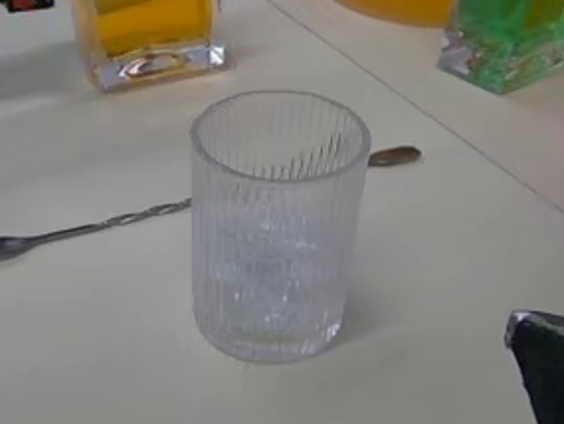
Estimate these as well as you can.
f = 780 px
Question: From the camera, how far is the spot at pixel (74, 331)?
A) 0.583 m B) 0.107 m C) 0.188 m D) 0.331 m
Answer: D) 0.331 m

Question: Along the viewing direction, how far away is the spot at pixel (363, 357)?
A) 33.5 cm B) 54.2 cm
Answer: A) 33.5 cm

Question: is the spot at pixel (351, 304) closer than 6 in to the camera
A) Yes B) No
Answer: B) No

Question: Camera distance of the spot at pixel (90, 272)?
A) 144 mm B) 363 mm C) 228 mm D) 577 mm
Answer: B) 363 mm

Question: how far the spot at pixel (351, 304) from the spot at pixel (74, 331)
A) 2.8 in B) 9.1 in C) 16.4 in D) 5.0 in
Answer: D) 5.0 in

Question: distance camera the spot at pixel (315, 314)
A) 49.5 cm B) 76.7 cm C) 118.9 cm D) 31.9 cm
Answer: D) 31.9 cm

